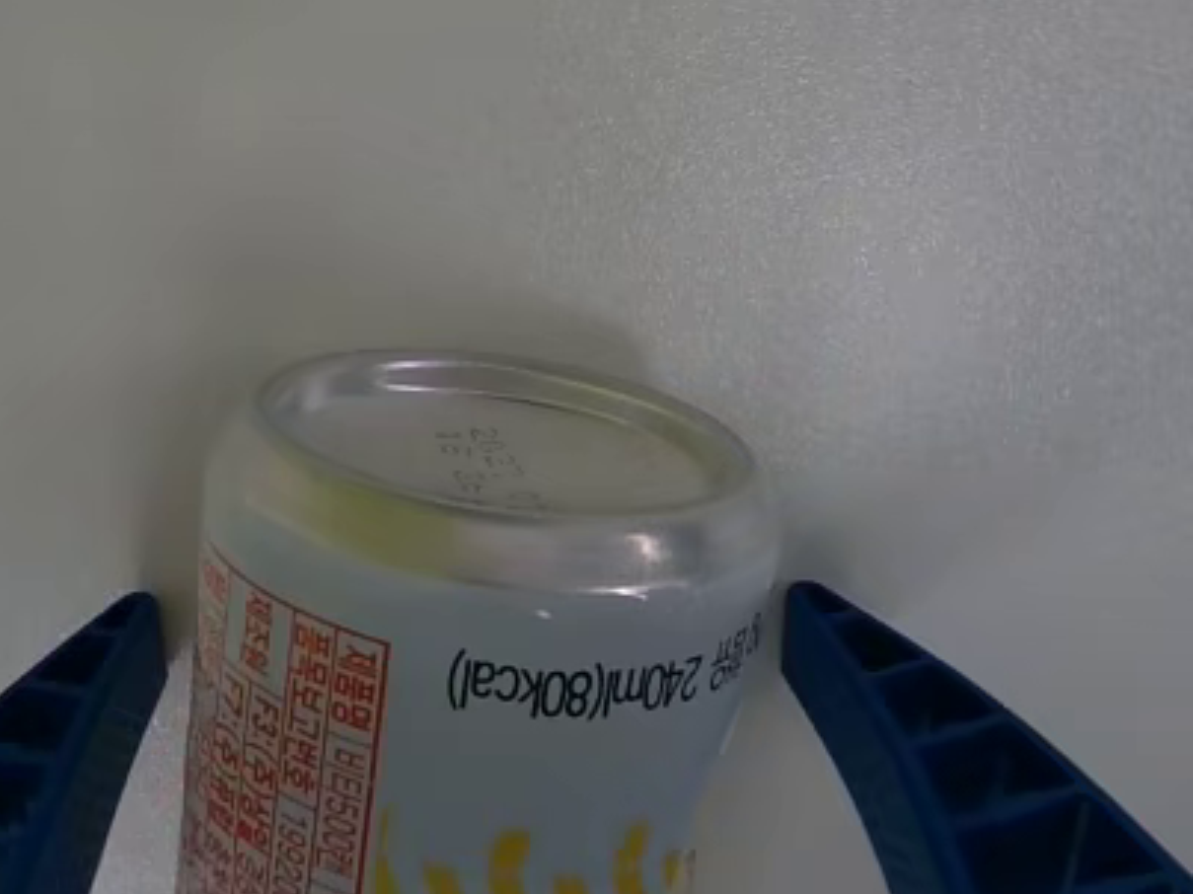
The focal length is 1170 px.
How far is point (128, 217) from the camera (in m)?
0.13
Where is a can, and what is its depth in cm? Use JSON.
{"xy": [469, 756], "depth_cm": 8.7}
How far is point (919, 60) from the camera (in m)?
0.12
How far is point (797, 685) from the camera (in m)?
0.13
